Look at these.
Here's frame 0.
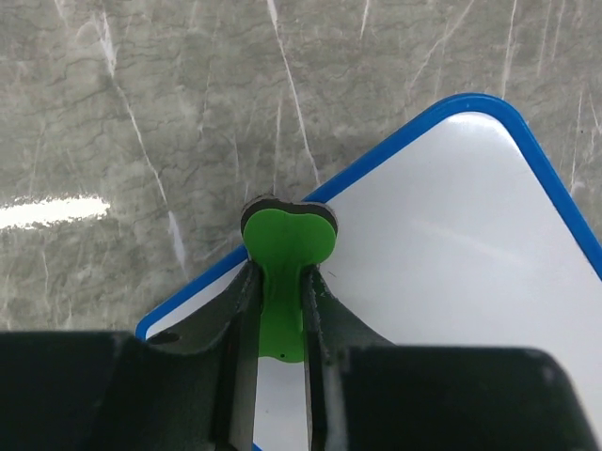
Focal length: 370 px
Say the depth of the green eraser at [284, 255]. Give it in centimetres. 13.9
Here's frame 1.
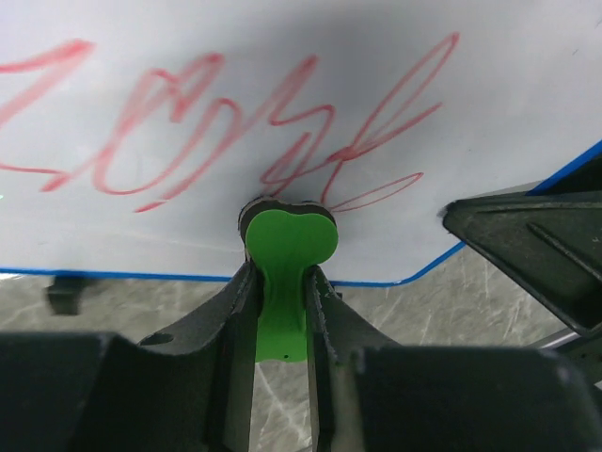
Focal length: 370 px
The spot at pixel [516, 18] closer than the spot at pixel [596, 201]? Yes.
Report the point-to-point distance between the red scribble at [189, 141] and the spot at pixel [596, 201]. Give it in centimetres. 16.6
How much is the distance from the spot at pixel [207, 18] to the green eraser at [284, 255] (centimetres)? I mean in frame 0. 15.9
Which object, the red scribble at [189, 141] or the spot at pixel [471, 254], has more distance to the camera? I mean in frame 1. spot at pixel [471, 254]
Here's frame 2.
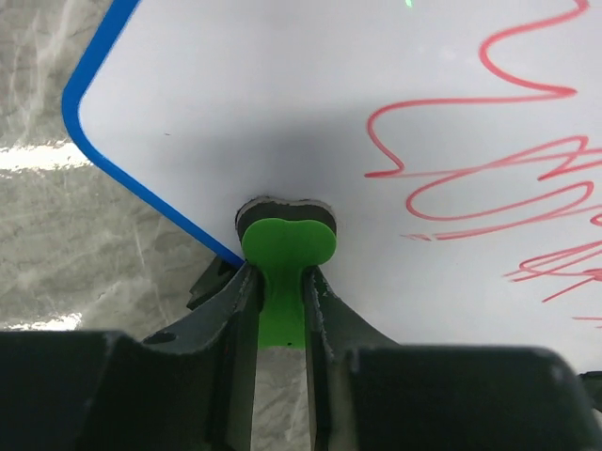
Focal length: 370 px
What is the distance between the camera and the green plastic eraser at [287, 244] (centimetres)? 13.7
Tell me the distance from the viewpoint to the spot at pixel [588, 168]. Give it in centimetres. 14.2
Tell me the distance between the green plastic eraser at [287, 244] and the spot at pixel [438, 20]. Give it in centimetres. 9.3
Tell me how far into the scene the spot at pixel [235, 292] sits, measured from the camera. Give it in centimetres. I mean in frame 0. 10.8
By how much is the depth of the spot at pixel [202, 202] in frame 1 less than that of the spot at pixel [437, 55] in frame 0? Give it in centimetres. 12.7
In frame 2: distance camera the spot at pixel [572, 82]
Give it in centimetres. 13.0
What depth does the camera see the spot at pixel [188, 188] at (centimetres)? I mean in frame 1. 14.6
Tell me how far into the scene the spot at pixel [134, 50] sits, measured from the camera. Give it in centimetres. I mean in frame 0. 19.9
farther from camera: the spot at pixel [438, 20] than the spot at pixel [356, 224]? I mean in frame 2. No.
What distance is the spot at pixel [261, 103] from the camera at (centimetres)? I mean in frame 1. 11.8
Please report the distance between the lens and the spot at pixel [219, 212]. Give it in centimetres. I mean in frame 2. 15.8
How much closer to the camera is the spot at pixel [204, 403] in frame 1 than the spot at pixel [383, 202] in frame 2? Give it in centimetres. 9.2
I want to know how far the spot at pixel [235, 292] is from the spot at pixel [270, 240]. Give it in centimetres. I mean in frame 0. 3.3
